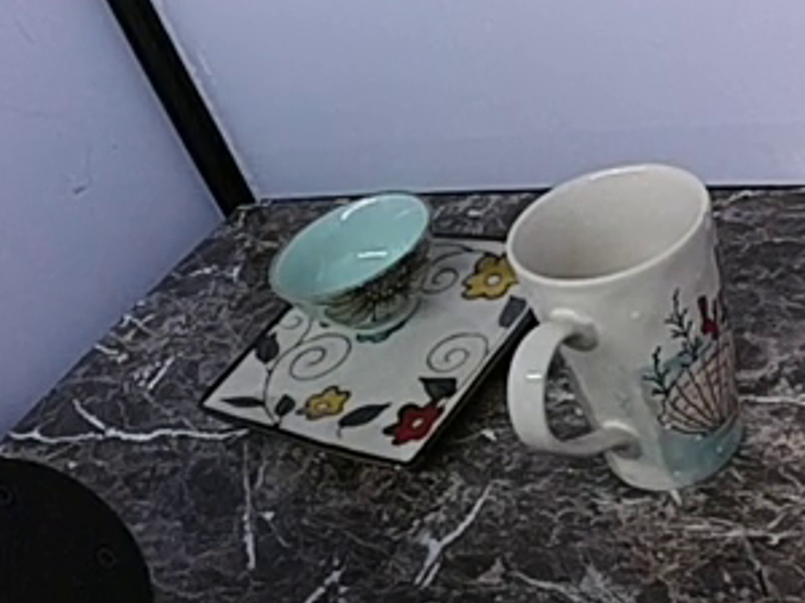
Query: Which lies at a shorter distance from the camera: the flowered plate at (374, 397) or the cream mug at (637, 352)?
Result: cream mug
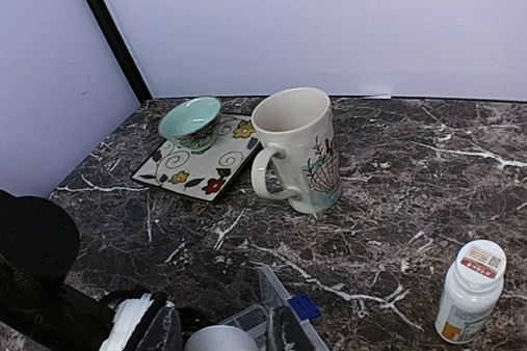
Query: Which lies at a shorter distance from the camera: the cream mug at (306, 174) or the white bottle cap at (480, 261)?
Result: white bottle cap
